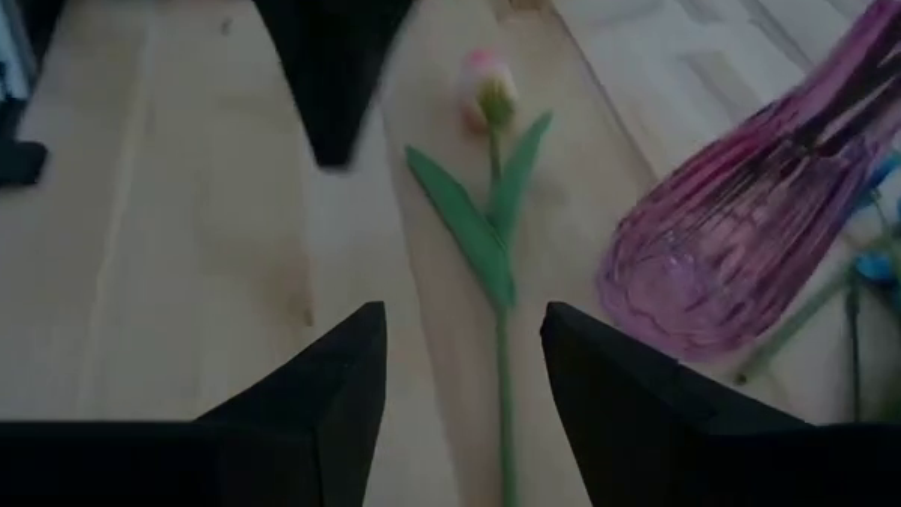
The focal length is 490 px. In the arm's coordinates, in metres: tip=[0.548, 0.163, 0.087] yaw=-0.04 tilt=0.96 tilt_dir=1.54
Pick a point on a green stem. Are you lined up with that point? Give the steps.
Green stem: pixel (507, 453)
Going straight down, the gripper lands at: (456, 422)
Gap right in the picture ~ 0.018 m
Gap up in the picture ~ -0.010 m
Picture right, in the arm's axes = (cos(yaw), sin(yaw)) = (cos(-0.04), sin(-0.04)) = (0.999, -0.040)
Picture up, in the arm's axes = (-sin(yaw), cos(yaw)) = (0.040, 0.999)
Move = gap right * picture right + gap up * picture up = 0.018 * (0.999, -0.040) + (-0.010) * (0.040, 0.999) = (0.018, -0.011) m
New position = tip + move = (0.548, 0.163) + (0.018, -0.011) = (0.566, 0.152) m
Distance to move = sqrt(0.018**2 + (-0.011)**2) = 0.021 m
Lined up (within 0.02 m)? 0.021 >= 0.02, so no
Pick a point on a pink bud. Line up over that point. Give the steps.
Pink bud: pixel (485, 71)
Going straight down, the gripper lands at: (456, 422)
Gap right in the picture ~ 0.024 m
Gap up in the picture ~ 0.203 m
Picture right, in the arm's axes = (cos(yaw), sin(yaw)) = (cos(-0.04), sin(-0.04)) = (0.999, -0.040)
Picture up, in the arm's axes = (-sin(yaw), cos(yaw)) = (0.040, 0.999)
Move = gap right * picture right + gap up * picture up = 0.024 * (0.999, -0.040) + 0.203 * (0.040, 0.999) = (0.032, 0.202) m
New position = tip + move = (0.548, 0.163) + (0.032, 0.202) = (0.580, 0.365) m
Distance to move = sqrt(0.032**2 + 0.202**2) = 0.205 m
Lined up before the move (within 0.02 m)? 0.205 >= 0.02, so no
